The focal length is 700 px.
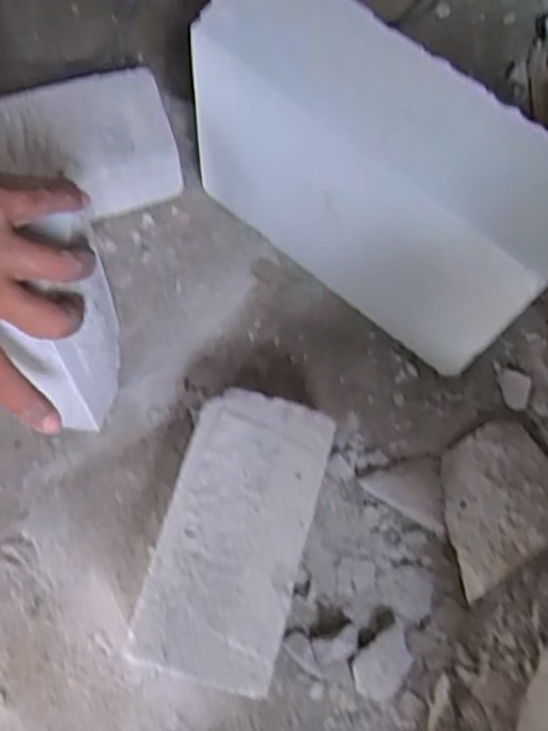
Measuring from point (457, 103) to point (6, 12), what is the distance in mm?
525

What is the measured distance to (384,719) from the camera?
53.3cm

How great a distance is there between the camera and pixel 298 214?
1.821 feet

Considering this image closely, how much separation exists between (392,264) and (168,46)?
0.365 m

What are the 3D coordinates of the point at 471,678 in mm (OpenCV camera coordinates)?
(148, 233, 539)

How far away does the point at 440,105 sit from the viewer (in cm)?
46.0

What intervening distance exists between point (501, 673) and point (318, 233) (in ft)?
1.190

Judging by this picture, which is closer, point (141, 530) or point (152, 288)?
point (141, 530)

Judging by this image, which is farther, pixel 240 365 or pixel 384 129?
pixel 240 365

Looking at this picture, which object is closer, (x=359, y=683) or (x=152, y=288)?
(x=359, y=683)

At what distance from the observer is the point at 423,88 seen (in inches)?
18.16

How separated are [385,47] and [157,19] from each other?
1.113 feet

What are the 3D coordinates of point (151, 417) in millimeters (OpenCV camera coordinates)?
(-102, 43, 590)

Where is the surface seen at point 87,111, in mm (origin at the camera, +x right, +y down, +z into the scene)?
(-161, -219, 598)

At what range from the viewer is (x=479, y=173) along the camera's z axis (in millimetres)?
459

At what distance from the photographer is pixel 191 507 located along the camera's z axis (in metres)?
0.502

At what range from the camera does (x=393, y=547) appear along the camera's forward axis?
22.37 inches

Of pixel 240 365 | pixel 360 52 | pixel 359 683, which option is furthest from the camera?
pixel 240 365

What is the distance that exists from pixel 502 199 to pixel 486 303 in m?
0.072

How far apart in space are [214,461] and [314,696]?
19.4cm

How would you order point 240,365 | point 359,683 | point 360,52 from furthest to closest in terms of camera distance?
point 240,365, point 359,683, point 360,52

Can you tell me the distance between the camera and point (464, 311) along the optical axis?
20.16 inches

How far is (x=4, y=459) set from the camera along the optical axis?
0.587 metres
